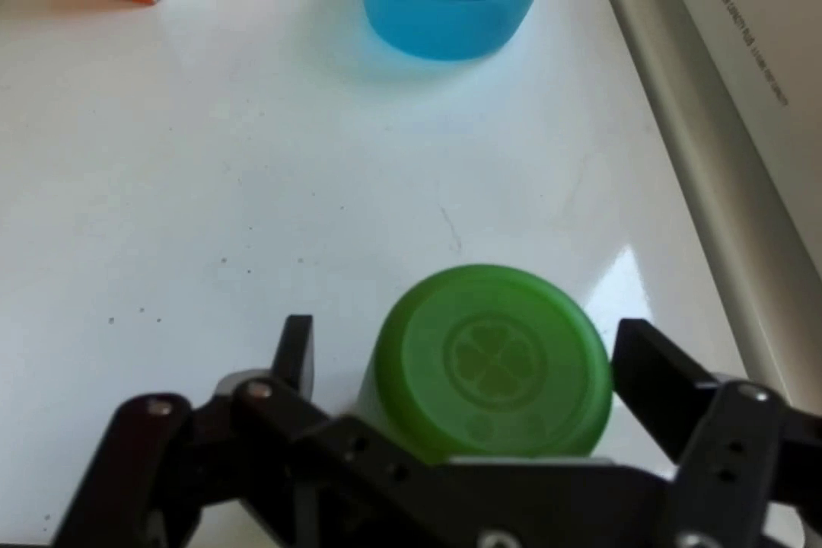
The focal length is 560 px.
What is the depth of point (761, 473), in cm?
8.5
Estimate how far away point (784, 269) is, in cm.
25.4
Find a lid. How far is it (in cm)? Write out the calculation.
Pixel: (495, 375)
Endpoints: (374, 362), (607, 358)
Size in the image = sqrt((607 - 374)**2 + (362 - 358)**2) = 233 px
Physical size ~ 5.4 cm
Depth = focal length * physical size / size in the image = 560 * 5.4 / 233 = 13.0 cm
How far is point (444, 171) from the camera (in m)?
0.296
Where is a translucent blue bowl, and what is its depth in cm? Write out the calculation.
Pixel: (441, 29)
Endpoints: (375, 30), (515, 30)
Size in the image = 515 - 375 = 140 px
Physical size ~ 8.5 cm
Depth = focal length * physical size / size in the image = 560 * 8.5 / 140 = 34.0 cm
